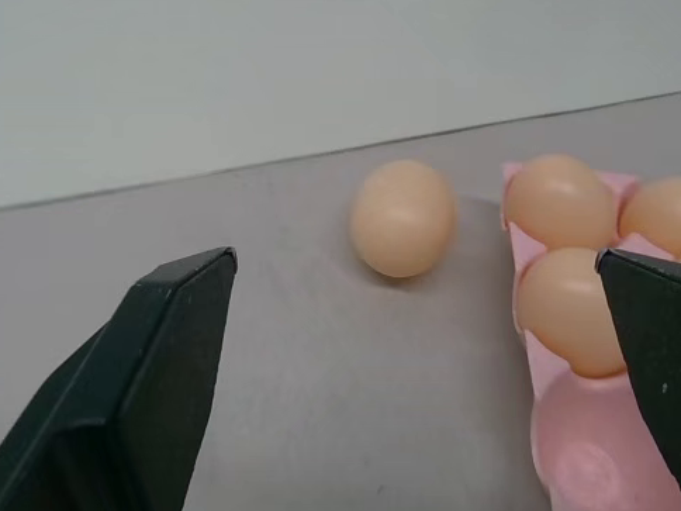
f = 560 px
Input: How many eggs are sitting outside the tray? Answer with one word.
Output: One
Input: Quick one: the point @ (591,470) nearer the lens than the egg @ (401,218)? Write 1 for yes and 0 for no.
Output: 1
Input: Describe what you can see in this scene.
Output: A light brown egg sits by itself on a plain grey surface, with a pale wall or panel behind it. To the right is a pink egg tray holding more eggs, with an empty spot at the near end. Two dark gripper fingers reach in from the left and right edges.
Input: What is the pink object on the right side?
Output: An egg tray
